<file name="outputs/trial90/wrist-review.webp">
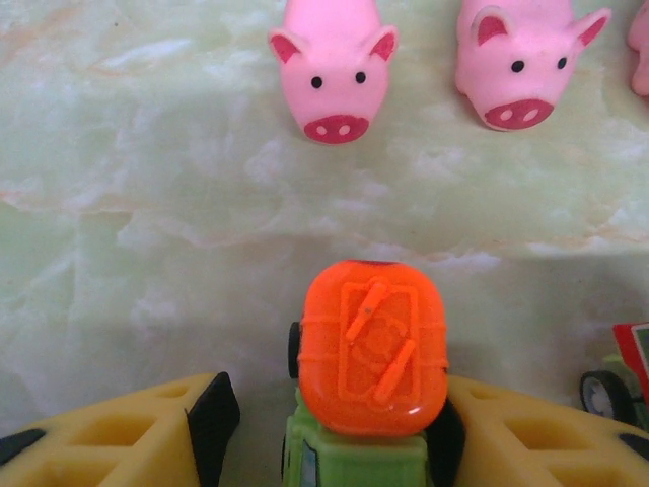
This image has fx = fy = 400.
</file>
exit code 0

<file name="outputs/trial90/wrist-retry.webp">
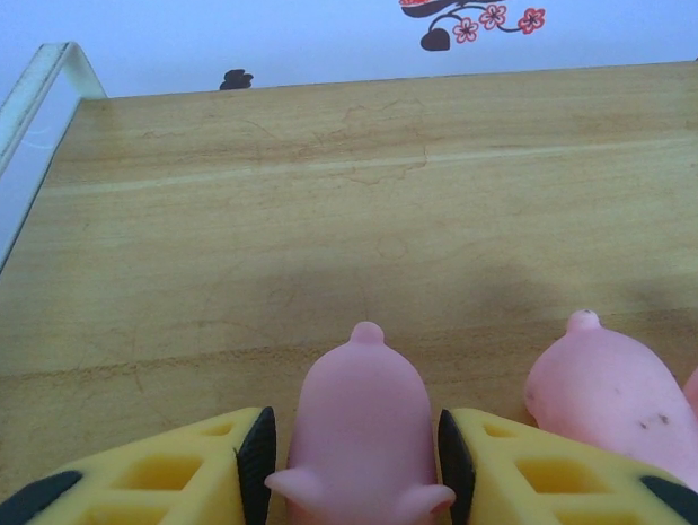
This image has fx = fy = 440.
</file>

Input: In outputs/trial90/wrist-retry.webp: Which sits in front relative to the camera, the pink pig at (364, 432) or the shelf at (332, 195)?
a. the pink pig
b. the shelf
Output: a
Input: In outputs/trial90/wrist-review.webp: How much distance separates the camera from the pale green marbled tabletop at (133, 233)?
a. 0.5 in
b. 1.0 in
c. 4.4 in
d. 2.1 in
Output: c
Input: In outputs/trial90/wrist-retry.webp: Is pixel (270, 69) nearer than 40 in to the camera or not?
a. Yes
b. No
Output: a
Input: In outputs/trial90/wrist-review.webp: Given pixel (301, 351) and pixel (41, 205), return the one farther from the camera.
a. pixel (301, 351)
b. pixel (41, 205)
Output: b
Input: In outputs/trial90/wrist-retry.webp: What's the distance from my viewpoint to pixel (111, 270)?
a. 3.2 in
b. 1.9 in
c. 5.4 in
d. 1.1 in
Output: c
